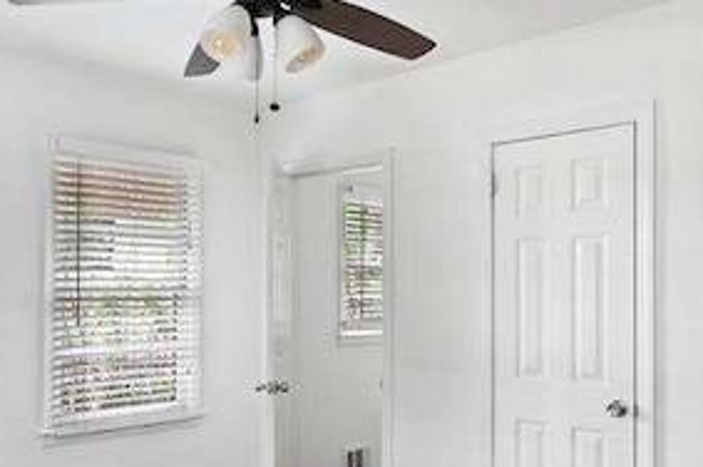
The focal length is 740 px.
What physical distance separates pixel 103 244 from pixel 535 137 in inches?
85.5

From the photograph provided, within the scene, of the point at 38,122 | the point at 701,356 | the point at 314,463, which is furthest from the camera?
the point at 314,463

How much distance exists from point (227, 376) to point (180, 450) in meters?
0.54

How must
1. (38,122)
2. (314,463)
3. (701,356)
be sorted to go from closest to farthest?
(701,356) < (38,122) < (314,463)

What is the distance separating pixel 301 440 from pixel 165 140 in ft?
6.83

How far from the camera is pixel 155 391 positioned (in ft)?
13.0

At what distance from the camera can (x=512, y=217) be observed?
3.51m

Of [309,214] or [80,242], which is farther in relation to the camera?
[309,214]

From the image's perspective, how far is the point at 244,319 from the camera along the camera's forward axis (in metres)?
4.47

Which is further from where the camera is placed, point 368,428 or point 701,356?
point 368,428

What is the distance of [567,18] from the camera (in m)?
3.29

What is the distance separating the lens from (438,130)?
12.5 feet

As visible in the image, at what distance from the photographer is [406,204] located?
3.89 m

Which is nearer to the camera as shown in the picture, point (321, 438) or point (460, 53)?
point (460, 53)

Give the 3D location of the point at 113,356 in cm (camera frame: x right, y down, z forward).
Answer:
(-127, 65, 374)

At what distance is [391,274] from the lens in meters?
3.91

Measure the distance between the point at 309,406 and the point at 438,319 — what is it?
1442mm

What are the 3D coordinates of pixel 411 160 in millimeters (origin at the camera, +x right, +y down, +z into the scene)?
(282, -358, 3900)

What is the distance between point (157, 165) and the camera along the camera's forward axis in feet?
13.2

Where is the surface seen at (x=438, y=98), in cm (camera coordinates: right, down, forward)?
(41, -65, 384)

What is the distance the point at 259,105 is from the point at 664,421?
279 cm

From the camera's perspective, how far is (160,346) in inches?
156

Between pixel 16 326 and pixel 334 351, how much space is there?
2.21 m
